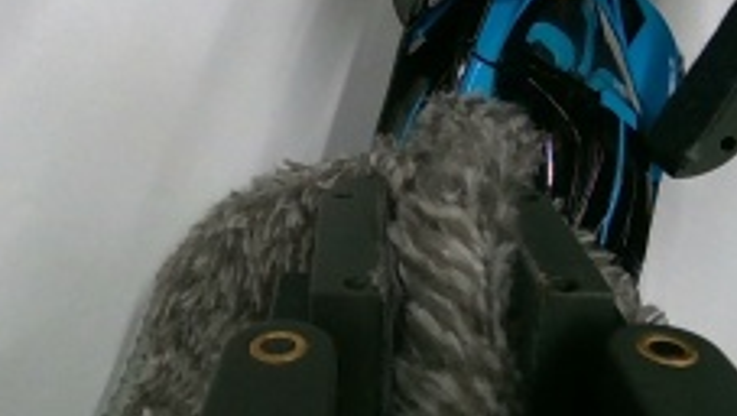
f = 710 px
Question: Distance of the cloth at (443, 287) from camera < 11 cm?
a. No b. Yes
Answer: b

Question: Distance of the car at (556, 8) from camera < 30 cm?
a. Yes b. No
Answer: a

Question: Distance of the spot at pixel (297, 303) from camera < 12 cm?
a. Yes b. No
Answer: a

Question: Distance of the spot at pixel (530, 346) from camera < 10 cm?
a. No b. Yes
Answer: b

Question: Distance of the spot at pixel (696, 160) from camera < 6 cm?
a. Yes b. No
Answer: b

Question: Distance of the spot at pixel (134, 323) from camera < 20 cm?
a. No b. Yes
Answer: b

